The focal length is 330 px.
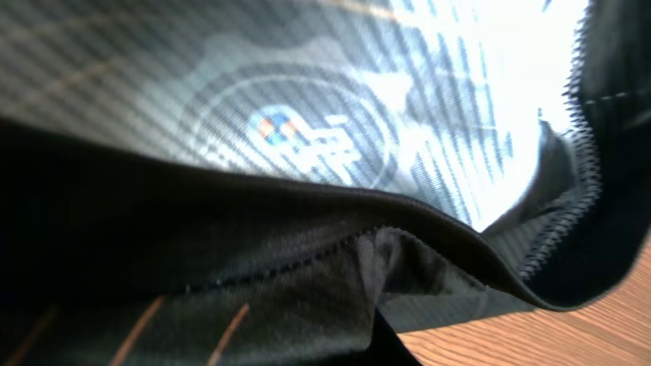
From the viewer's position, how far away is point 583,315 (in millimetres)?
305

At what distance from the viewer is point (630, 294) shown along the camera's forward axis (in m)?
0.342

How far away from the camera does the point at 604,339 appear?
32.1 centimetres

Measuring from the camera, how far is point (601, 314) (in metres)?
0.318

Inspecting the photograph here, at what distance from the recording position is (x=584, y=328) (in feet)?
1.005

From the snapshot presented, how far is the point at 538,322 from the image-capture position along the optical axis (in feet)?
0.908
